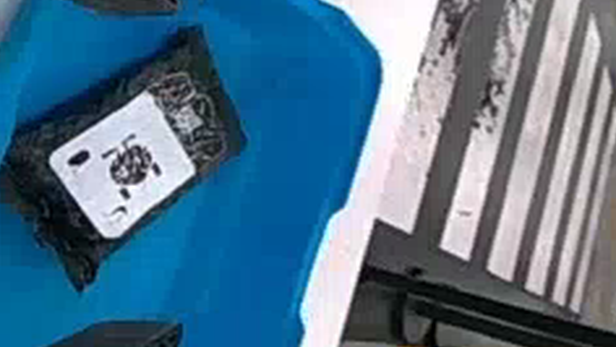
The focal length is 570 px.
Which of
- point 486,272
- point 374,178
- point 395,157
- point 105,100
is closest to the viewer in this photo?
point 105,100

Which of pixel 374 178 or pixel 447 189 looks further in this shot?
pixel 447 189

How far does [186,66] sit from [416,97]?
1917 mm

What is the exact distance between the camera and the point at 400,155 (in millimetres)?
2153

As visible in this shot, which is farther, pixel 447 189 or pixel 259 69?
pixel 447 189

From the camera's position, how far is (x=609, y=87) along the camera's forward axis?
197.31 inches

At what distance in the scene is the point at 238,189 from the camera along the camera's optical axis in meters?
0.428

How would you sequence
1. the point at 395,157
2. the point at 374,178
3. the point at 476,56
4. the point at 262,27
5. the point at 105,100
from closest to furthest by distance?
the point at 105,100 < the point at 262,27 < the point at 374,178 < the point at 395,157 < the point at 476,56

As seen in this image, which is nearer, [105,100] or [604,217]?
[105,100]

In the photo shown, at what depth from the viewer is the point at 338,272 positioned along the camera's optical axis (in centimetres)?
55.6

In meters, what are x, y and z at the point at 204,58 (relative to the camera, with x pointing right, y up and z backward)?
(-0.060, 0.069, -0.349)

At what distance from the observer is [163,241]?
39.3cm

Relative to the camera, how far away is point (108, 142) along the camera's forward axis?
0.308 metres

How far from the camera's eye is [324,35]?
1.256 ft

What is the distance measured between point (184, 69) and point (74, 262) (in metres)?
0.120

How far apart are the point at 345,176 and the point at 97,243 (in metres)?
0.171

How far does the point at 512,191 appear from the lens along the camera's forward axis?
328.8cm

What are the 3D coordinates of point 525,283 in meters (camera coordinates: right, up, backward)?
(1.549, -0.783, -3.876)

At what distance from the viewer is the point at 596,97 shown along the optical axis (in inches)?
183.63

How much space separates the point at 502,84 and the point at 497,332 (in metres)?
1.314

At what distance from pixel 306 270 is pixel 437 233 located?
222.1 centimetres

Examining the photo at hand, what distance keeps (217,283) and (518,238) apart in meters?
3.449

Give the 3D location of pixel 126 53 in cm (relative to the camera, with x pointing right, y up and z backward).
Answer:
(-10.3, 6.9, -34.0)
